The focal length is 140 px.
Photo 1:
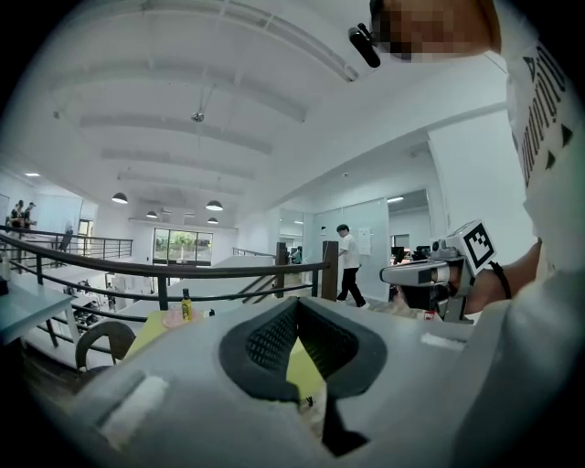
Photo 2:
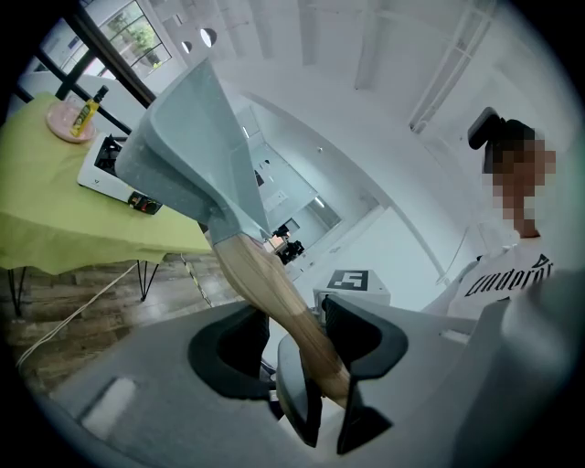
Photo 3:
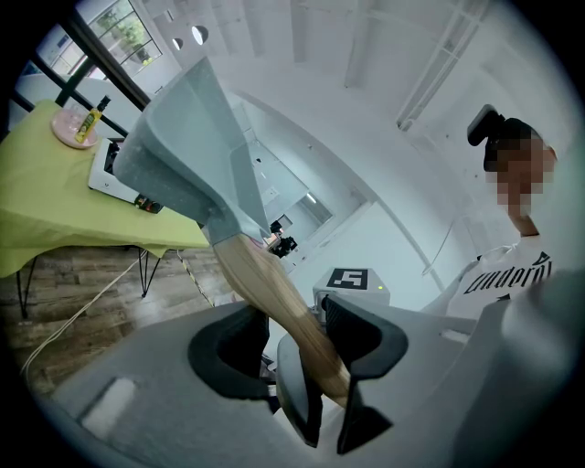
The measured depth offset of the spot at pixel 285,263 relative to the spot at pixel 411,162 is 1.07m.
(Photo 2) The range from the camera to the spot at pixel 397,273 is 1.18m.
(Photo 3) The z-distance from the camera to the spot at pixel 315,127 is 1.55m.
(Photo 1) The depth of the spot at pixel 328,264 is 1.64m.
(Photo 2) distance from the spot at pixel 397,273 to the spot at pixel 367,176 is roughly 1.09m
